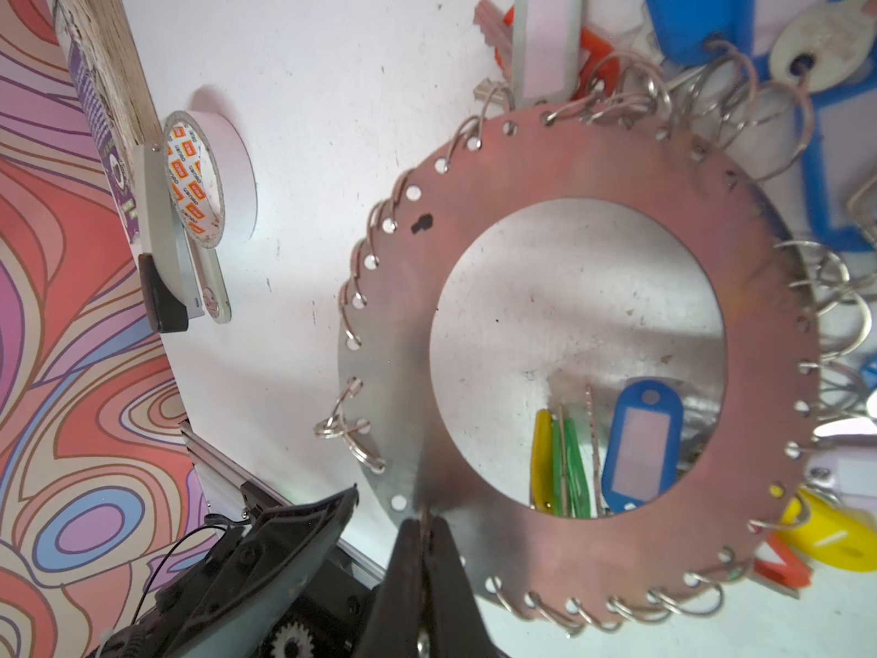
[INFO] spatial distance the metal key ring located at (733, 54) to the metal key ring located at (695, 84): 1 cm
